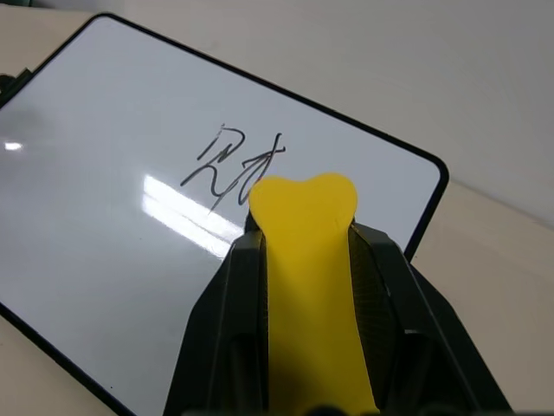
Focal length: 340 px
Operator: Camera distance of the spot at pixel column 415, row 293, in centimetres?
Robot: From the lens, the spot at pixel column 415, row 293 is about 6.8 cm away.
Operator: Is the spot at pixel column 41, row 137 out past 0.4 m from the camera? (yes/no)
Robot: no
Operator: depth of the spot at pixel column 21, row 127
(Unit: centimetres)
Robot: From where the picture was taken, the spot at pixel column 21, row 127 is about 22.8 cm away.
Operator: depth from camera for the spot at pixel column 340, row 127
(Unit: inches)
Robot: The distance between the lens and the spot at pixel column 340, row 127 is 8.3 in.
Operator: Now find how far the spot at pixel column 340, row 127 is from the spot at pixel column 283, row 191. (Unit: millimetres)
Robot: The 3D distance between the spot at pixel column 283, row 191 and the spot at pixel column 340, row 127 comes to 120 mm.
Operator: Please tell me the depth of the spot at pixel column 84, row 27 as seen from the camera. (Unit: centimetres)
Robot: The spot at pixel column 84, row 27 lies at roughly 25.6 cm from the camera.
